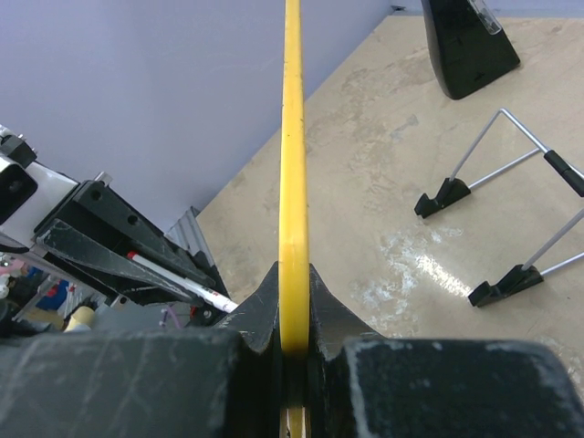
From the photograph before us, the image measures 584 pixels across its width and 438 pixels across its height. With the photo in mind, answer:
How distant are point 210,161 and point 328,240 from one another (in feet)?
1.483

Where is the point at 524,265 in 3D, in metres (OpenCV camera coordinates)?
(0.224, 0.040, 0.354)

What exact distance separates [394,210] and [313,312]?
0.471 meters

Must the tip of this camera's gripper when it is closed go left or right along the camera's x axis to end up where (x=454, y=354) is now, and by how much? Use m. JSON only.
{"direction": "right", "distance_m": 0.016}

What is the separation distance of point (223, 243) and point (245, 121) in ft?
1.044

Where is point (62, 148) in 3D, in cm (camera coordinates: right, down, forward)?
(-50.4, -16.2, 75.5)

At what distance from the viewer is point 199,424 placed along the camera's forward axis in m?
0.030

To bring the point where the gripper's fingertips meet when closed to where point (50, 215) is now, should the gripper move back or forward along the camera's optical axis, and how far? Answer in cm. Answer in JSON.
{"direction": "forward", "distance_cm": 11.5}

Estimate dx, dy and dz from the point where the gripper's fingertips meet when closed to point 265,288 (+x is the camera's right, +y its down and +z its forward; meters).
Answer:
(-0.009, 0.002, -0.036)

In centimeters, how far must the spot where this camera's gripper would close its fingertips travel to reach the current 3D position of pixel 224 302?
13.8

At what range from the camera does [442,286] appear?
433 millimetres

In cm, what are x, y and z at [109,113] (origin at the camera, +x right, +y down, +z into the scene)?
(-40.6, -23.8, 76.2)

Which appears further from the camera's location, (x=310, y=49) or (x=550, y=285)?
(x=310, y=49)

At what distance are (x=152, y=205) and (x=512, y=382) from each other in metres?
0.948

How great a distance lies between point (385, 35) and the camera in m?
0.836

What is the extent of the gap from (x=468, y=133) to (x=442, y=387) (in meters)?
0.576

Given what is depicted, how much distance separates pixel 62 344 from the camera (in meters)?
0.034

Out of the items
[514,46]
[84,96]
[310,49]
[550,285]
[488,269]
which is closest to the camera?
[550,285]

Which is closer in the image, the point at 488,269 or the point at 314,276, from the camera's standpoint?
the point at 314,276

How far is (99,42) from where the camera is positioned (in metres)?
0.698

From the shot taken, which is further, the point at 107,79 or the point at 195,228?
the point at 195,228

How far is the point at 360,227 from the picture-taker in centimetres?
56.3

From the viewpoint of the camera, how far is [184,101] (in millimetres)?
812

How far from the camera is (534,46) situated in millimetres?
546

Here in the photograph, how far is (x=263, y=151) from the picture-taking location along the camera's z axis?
892 millimetres

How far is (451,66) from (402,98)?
13.4cm

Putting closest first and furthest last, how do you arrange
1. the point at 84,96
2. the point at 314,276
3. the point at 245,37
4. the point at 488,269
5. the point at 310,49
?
the point at 314,276 < the point at 488,269 < the point at 84,96 < the point at 245,37 < the point at 310,49
